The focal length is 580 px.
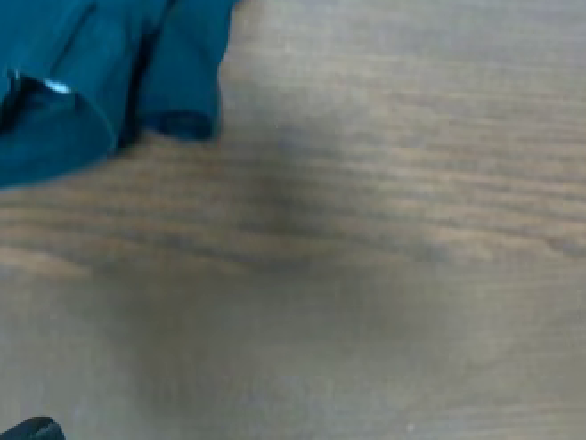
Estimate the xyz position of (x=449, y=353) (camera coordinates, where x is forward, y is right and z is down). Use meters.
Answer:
(0.283, 0.079, 0.067)

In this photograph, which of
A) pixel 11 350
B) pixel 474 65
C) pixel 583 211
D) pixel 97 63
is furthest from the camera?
pixel 474 65

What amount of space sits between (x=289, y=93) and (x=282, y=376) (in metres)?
0.16

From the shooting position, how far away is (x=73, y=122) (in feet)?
0.95

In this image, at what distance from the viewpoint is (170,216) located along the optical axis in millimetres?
300

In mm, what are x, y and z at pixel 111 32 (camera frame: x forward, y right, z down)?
(255, -76, -79)

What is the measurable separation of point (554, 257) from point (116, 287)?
9.10 inches

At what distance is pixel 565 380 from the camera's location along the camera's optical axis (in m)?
0.28

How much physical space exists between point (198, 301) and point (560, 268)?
19.4 cm

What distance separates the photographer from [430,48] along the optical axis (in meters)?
0.36

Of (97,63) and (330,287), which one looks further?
(330,287)

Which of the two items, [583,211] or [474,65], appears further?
[474,65]

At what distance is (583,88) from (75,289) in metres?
0.32

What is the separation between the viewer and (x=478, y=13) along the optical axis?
0.38m

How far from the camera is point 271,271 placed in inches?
11.54

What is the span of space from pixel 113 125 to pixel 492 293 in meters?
0.20

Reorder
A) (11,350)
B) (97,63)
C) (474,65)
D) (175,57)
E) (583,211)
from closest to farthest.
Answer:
1. (97,63)
2. (11,350)
3. (175,57)
4. (583,211)
5. (474,65)

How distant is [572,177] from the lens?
0.33 meters

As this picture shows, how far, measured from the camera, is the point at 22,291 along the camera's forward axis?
279mm

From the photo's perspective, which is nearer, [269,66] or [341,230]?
[341,230]

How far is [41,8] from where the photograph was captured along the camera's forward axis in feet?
0.87

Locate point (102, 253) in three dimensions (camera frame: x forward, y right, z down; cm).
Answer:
(28.9, -9.2, 1.7)

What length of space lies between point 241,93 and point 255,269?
0.11 metres
